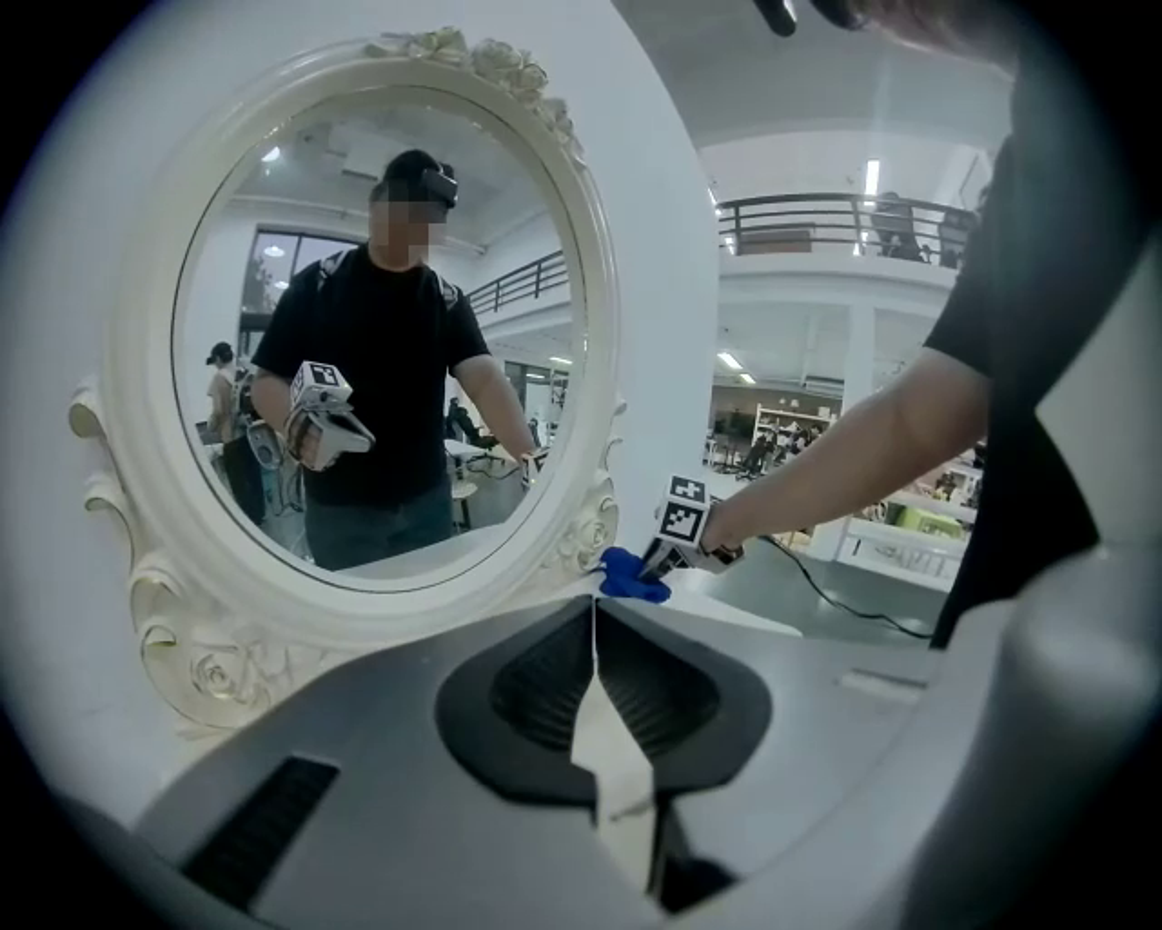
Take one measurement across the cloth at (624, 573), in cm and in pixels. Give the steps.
Real size ≈ 10.6 cm
Edges: (601, 570), (659, 578)
Size in pixels = √((659 - 601)² + (578 - 570)²) = 59 px
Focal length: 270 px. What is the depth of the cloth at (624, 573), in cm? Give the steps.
Distance from the camera = focal length × real size / size in pixels = 270 × 10.6 / 59 = 48.5 cm
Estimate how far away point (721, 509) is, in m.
0.36
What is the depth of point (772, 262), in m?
1.98
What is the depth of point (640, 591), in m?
0.45
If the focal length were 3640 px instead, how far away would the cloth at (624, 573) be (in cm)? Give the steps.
Distance from the camera = focal length × real size / size in pixels = 3640 × 10.6 / 59 = 654.0 cm
